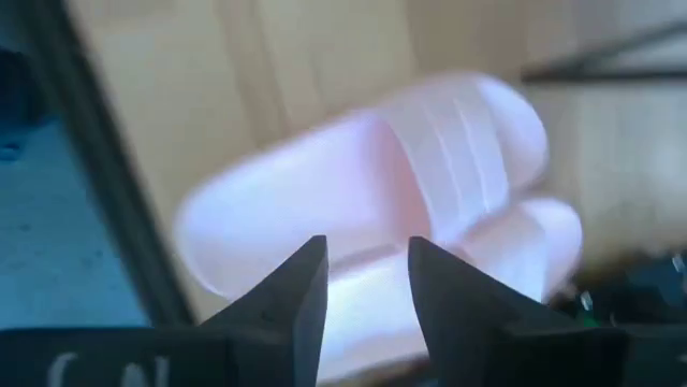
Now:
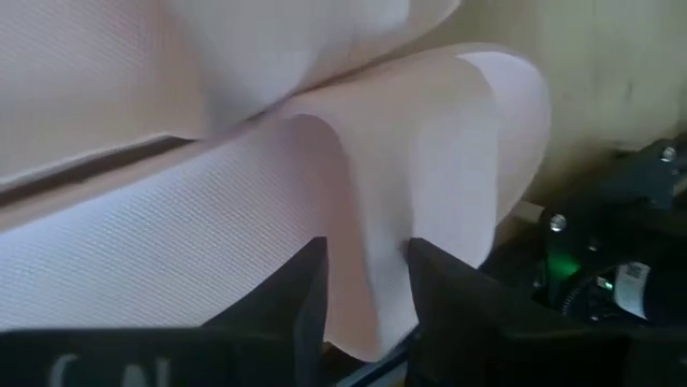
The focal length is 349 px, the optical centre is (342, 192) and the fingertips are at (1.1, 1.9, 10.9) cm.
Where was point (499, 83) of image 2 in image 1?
[547, 220]
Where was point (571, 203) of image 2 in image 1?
[600, 290]
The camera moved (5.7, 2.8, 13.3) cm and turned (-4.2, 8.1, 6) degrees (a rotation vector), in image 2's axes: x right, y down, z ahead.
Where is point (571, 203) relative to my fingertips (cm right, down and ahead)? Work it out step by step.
Match in image 1: (600, 290)
Lens distortion: small, but the point shifts too little to triangulate reliably
Depth ≈ 20.0 cm
Right of the camera ≈ 13.3 cm
Down from the camera ≈ 0.6 cm
From the fingertips = (right, down, depth) - fingertips = (13.3, 0.6, 20.0) - (1.1, 1.9, 10.9) = (12.2, -1.3, 9.1) cm
Between the fingers? no
